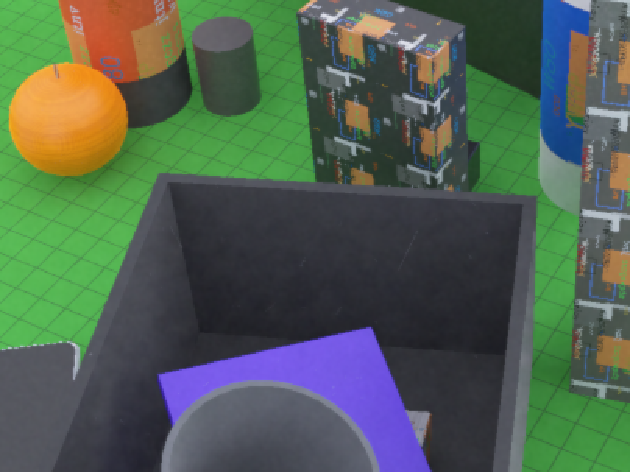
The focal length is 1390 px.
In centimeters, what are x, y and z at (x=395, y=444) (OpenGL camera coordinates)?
(3.8, -9.9, -66.6)

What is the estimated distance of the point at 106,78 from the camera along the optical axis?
91.7 centimetres

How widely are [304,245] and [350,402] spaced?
111 millimetres

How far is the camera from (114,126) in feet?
2.972

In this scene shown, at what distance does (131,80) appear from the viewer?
37.01 inches

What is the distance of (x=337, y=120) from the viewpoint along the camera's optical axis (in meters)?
0.806

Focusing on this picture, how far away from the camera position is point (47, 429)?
77.0 cm

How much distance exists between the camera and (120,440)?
2.276ft

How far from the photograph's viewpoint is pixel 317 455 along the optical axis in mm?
597

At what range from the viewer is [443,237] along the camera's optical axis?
28.73 inches

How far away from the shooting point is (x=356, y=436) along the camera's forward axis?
0.577m

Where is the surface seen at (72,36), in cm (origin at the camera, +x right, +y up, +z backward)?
(-16.0, 13.2, -93.2)

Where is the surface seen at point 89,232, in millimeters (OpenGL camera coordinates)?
(-142, 2, -894)
